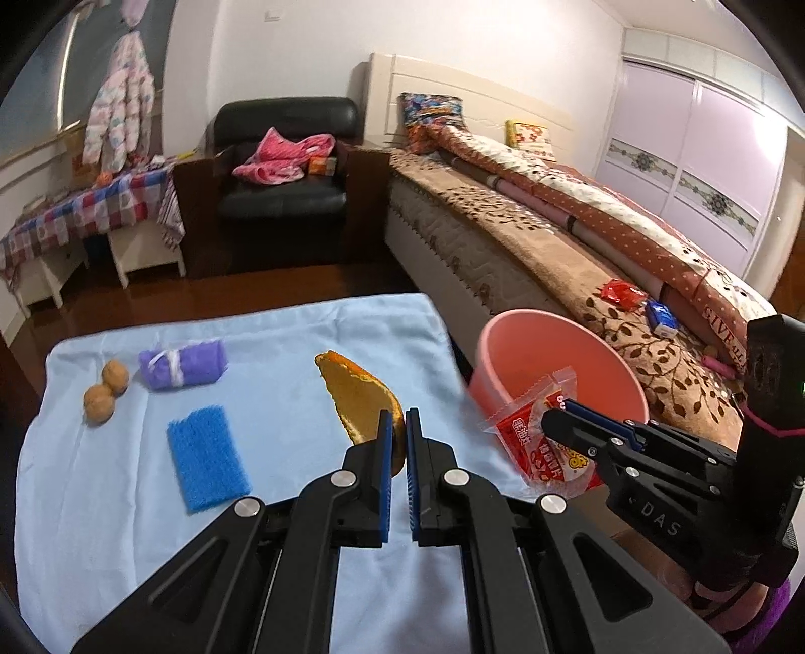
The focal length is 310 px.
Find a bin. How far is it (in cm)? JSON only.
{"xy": [554, 346], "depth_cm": 39.9}
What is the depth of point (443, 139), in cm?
125.3
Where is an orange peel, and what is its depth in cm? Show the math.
Position in the image: (355, 398)
Edges: (341, 422), (395, 395)
Size in the image = √((395 − 341)² + (422 − 395)²) = 60 px
Actual size ≈ 2.8 cm
Distance = focal length × actual size ÷ size in the image = 310 × 2.8 ÷ 60 = 14.5 cm
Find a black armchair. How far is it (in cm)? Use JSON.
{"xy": [285, 200], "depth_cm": 111.6}
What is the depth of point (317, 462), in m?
0.232
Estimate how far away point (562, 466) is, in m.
0.161
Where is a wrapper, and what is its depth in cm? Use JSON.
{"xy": [541, 438], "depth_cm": 17.0}
